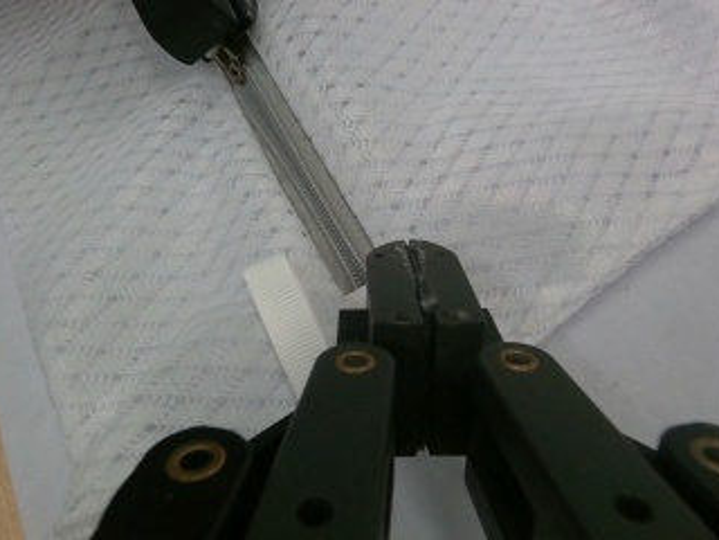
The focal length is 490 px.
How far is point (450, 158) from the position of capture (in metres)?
0.132

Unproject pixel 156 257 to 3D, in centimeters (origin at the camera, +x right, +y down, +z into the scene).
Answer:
(-5.4, -0.3, 13.2)

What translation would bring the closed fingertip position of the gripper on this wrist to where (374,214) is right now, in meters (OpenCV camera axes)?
(-0.010, -0.020, 0.013)

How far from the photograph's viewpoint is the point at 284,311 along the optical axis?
0.328 feet

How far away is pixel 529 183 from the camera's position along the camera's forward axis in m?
0.124

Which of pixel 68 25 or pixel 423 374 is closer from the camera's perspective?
pixel 423 374

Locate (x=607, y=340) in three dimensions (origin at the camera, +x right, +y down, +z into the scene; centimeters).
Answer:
(5.5, 1.6, 10.5)

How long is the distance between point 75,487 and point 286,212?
79 millimetres

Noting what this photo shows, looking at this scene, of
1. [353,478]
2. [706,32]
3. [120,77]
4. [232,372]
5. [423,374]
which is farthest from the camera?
[120,77]

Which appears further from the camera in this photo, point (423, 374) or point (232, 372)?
point (232, 372)

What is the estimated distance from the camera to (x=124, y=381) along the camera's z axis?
0.104m

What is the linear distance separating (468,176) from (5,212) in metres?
0.140

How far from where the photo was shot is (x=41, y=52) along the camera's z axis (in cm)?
17.9

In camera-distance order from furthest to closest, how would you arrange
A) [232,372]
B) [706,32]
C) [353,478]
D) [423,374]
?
1. [706,32]
2. [232,372]
3. [423,374]
4. [353,478]

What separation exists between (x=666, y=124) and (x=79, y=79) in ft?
0.607

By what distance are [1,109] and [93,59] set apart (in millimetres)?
37

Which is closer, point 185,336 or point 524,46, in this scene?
point 185,336

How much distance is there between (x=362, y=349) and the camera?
0.071m

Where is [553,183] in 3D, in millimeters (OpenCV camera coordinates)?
(50, -22, 122)

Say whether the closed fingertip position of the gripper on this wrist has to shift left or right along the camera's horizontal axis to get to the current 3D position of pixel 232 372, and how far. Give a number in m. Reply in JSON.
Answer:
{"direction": "left", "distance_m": 0.038}

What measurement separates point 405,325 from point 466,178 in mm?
67

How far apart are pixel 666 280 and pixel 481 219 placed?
44 millimetres

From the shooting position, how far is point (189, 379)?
0.099 m

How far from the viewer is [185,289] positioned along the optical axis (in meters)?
0.116

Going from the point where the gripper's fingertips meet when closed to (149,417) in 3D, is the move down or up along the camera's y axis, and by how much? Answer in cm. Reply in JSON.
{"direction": "down", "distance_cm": 2.3}

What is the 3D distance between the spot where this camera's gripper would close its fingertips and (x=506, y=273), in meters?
0.022

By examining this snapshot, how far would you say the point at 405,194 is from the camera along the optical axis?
128 millimetres
